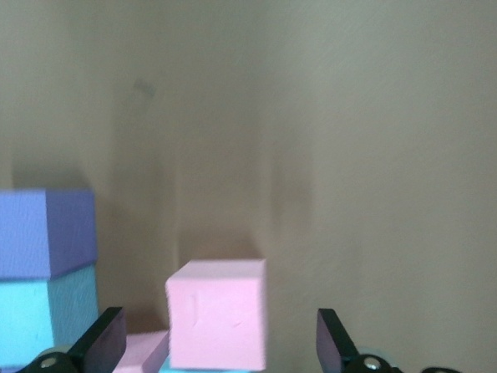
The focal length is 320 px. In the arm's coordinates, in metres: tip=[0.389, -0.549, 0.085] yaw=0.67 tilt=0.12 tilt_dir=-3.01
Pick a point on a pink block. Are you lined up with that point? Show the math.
Pink block: pixel (217, 305)
Going straight down, the gripper lands at: (231, 303)
Error right in the image ≈ -0.008 m
Error up in the image ≈ -0.002 m
Image right, in the arm's axes = (cos(yaw), sin(yaw)) = (cos(0.67), sin(0.67)) = (0.784, 0.621)
Image up, in the arm's axes = (-sin(yaw), cos(yaw)) = (-0.621, 0.784)
Move = error right × image right + error up × image up = -0.008 × (0.784, 0.621) + (-0.002) × (-0.621, 0.784) = (-0.005, -0.007) m
Target = tip + move = (0.389, -0.549) + (-0.005, -0.007) = (0.384, -0.556) m
Distance to move = √((-0.005)² + (-0.007)²) = 0.009 m
Lined up (within 0.02 m)? 0.009 < 0.02, so yes
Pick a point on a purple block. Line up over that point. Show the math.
Purple block: pixel (30, 233)
Going straight down, the gripper lands at: (231, 303)
Error right in the image ≈ -0.135 m
Error up in the image ≈ 0.043 m
Image right, in the arm's axes = (cos(yaw), sin(yaw)) = (cos(0.67), sin(0.67)) = (0.784, 0.621)
Image up, in the arm's axes = (-sin(yaw), cos(yaw)) = (-0.621, 0.784)
Move = error right × image right + error up × image up = -0.135 × (0.784, 0.621) + 0.043 × (-0.621, 0.784) = (-0.133, -0.050) m
Target = tip + move = (0.389, -0.549) + (-0.133, -0.050) = (0.256, -0.599) m
Distance to move = √((-0.133)² + (-0.050)²) = 0.142 m
Lined up before moving (within 0.02 m)? 0.142 ≥ 0.02, so no
